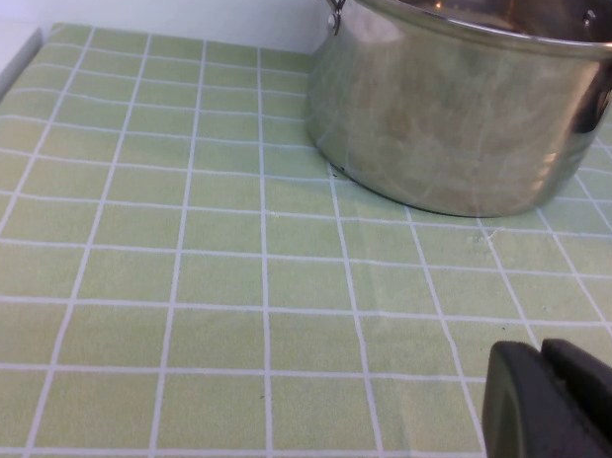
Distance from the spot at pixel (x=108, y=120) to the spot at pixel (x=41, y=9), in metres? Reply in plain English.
Measured point to point, the spot at pixel (x=41, y=9) and the spot at pixel (x=108, y=120) are 0.186m apart.

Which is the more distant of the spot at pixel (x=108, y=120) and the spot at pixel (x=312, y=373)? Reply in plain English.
In terms of distance to the camera, between the spot at pixel (x=108, y=120) and the spot at pixel (x=312, y=373) the larger belongs to the spot at pixel (x=108, y=120).

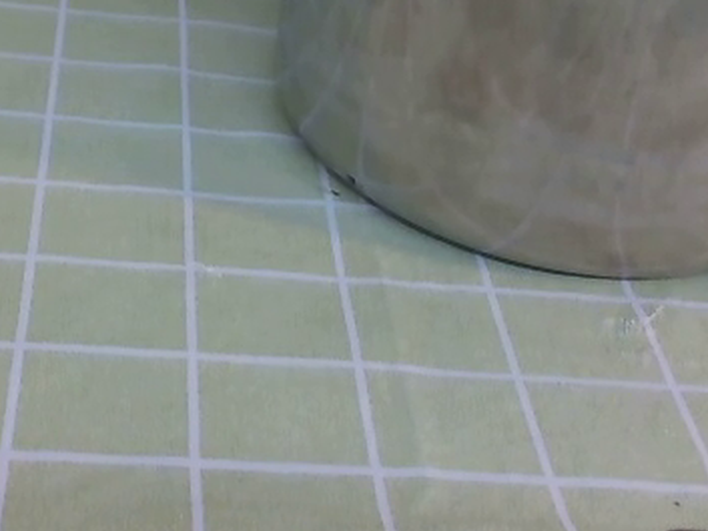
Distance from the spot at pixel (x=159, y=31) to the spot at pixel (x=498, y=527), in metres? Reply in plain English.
Measured point to point, the spot at pixel (x=498, y=527) and the spot at pixel (x=159, y=31) are 0.275m apart.

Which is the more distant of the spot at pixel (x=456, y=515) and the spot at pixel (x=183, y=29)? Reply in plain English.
In terms of distance to the camera, between the spot at pixel (x=456, y=515) and the spot at pixel (x=183, y=29) the larger belongs to the spot at pixel (x=183, y=29).

